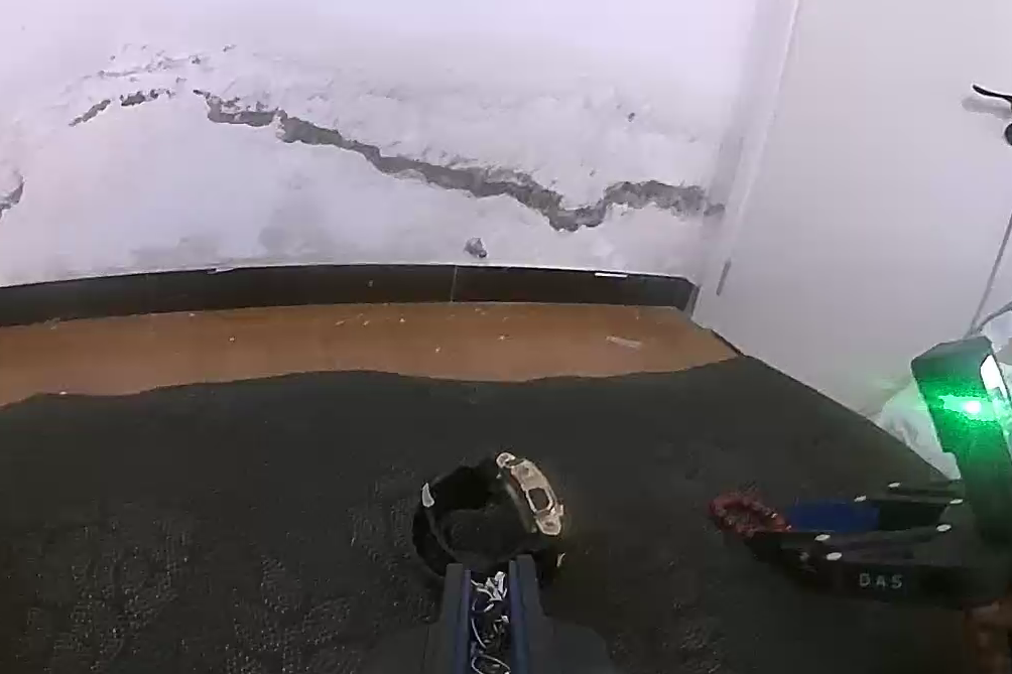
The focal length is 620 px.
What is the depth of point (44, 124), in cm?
99.5
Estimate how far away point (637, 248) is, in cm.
178.2
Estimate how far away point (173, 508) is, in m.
0.264
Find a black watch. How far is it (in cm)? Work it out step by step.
Pixel: (504, 484)
Edges: (414, 515), (565, 516)
Span in the image = sqrt((565 - 414)^2 + (516 - 515)^2) = 151 px
Real span ≈ 6.3 cm
Distance = focal length * real span / span in the image = 620 * 6.3 / 151 = 25.9 cm
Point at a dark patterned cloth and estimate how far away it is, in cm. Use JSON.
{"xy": [89, 579], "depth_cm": 21.8}
